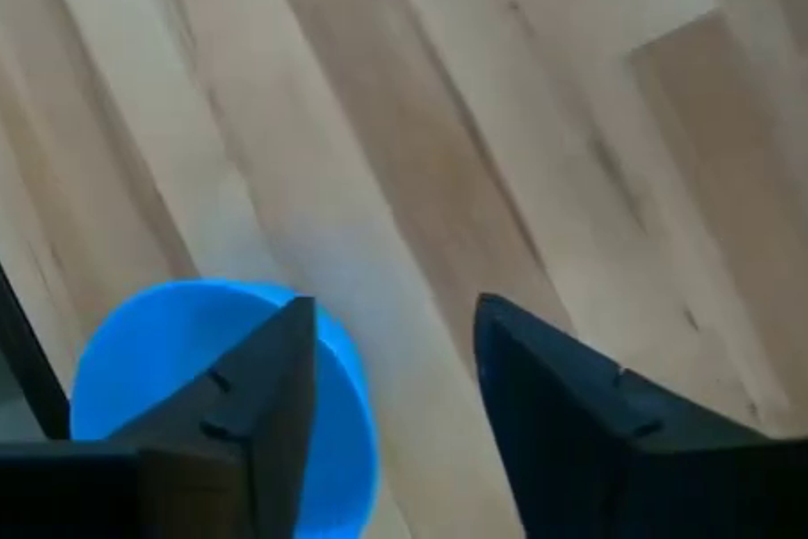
Operator: To line the hand up with the blue bowl at [164, 335], how far left or right, and how far up or down, in inches? Round it.
Robot: Move the gripper 3 inches left and 2 inches down.
Operator: Looking at this photo, what's the depth of the blue bowl at [164, 335], in inches? Round it.
Robot: 9 inches, roughly.
